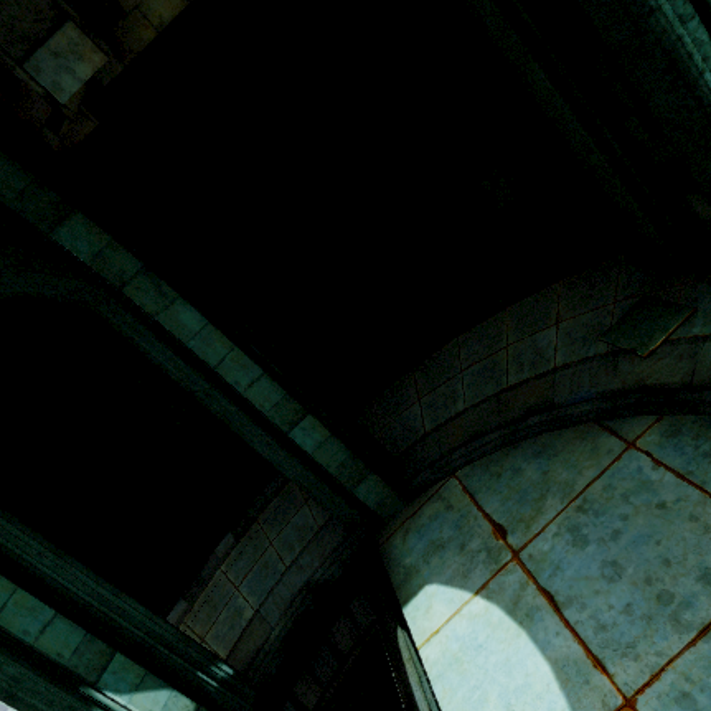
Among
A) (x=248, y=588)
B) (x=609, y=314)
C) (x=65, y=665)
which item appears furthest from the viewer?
(x=248, y=588)

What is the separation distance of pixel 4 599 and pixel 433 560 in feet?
14.6

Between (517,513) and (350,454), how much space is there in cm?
210

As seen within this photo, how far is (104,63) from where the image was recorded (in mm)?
5160

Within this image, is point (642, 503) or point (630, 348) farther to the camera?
point (630, 348)

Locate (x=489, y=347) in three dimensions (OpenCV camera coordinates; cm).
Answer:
(211, -18, 850)

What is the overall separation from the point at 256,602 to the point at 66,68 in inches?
291

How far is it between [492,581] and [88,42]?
6576mm

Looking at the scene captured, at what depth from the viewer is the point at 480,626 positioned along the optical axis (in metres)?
5.36

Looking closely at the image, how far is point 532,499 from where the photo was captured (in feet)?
19.5

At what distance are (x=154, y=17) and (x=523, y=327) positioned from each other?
251 inches

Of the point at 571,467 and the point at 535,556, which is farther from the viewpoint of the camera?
the point at 571,467

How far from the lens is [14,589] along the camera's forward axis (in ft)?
17.7

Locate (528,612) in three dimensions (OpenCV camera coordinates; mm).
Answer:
(1565, 2303, 5100)

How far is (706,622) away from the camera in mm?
4081

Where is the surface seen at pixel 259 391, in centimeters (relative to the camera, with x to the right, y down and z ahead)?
(-117, 40, 642)

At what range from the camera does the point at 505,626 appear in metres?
5.17

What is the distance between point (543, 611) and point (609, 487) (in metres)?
1.33

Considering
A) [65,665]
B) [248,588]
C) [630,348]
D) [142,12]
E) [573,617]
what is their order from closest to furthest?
1. [573,617]
2. [142,12]
3. [65,665]
4. [630,348]
5. [248,588]

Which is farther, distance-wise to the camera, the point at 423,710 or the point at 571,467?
the point at 571,467

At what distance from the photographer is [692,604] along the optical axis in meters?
4.22

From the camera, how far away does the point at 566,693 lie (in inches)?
174

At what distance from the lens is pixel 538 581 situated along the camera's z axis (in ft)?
17.2
